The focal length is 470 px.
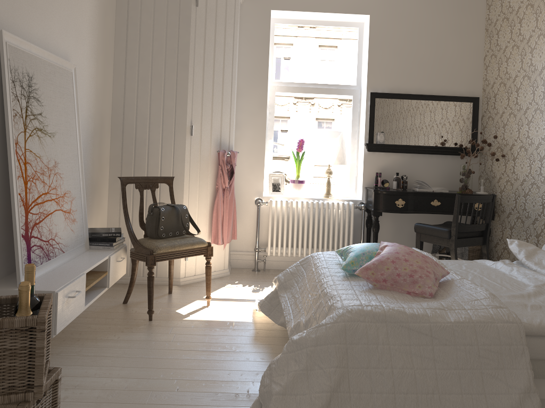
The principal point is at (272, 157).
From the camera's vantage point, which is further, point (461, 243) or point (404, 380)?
point (461, 243)

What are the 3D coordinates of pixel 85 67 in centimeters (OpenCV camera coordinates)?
(-128, -61, 321)

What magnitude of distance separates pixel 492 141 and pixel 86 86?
11.4 feet

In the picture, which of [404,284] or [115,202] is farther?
[115,202]

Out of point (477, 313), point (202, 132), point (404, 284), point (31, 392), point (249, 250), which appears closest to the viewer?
point (31, 392)

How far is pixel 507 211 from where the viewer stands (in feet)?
13.1

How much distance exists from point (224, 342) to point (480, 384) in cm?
146

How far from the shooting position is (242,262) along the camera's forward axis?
14.7 feet

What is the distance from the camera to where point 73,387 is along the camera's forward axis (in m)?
2.13

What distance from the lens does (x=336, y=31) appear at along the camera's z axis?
188 inches

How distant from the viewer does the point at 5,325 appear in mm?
1477

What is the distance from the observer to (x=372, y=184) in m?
4.52

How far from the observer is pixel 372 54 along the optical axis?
4.51 meters

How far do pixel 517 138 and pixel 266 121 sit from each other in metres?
2.27

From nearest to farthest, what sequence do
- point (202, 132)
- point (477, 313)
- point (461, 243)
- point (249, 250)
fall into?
point (477, 313) < point (461, 243) < point (202, 132) < point (249, 250)

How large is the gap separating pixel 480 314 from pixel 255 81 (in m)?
3.14

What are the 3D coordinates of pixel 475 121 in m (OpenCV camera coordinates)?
(1.95, -0.34, 4.53)

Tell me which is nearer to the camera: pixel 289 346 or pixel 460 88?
pixel 289 346

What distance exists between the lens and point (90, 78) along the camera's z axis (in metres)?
3.31

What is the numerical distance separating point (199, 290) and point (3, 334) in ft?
7.50

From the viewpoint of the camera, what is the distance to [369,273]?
84.4 inches

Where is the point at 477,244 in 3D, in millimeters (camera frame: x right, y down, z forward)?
(1604, 686, 3682)

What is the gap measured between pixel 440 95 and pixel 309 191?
62.3 inches
